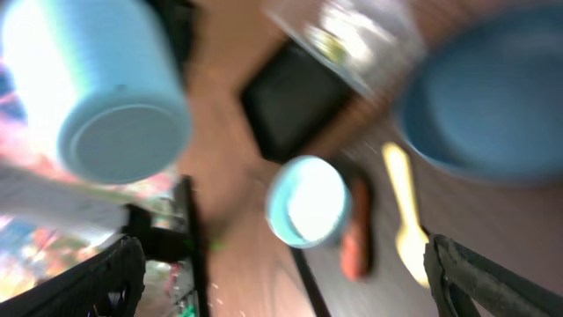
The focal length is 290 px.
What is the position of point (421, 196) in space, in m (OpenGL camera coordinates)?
(0.166, -0.046, -0.331)

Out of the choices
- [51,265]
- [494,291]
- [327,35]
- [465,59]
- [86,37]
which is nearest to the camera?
[494,291]

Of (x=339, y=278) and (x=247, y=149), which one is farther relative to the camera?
(x=247, y=149)

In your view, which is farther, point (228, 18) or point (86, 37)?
point (228, 18)

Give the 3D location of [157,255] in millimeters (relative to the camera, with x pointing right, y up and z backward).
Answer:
(-223, -182, -524)

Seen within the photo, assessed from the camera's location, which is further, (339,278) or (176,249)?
(176,249)

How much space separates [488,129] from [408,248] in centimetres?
15.7

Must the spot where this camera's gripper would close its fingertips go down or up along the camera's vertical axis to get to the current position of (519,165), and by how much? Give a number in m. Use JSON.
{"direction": "up", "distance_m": 0.026}

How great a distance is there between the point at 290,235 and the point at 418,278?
0.17 meters

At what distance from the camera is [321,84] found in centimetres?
53.9

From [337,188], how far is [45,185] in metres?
0.41

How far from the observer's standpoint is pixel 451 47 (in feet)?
1.11

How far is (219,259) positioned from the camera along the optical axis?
1.740ft

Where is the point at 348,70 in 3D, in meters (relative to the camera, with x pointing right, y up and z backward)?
(0.111, 0.138, -0.450)

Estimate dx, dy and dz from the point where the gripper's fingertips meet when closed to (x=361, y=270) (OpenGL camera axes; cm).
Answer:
(9.5, -9.4, -22.8)

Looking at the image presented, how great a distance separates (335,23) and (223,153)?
37.1 centimetres

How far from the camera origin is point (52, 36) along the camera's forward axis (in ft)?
0.39

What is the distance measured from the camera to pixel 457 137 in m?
0.33

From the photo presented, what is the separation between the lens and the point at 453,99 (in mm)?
347

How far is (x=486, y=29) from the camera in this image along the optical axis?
31.9 centimetres

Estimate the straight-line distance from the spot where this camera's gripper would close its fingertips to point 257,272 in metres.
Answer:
0.39

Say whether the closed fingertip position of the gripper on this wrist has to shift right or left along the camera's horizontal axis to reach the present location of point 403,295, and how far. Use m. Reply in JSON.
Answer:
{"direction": "right", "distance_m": 0.132}

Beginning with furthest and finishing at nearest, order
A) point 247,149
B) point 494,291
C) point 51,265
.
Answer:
point 51,265 → point 247,149 → point 494,291

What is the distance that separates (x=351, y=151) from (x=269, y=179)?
169 mm

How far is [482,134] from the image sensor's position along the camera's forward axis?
312mm

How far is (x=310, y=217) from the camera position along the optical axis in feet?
1.35

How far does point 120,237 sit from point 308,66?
0.47m
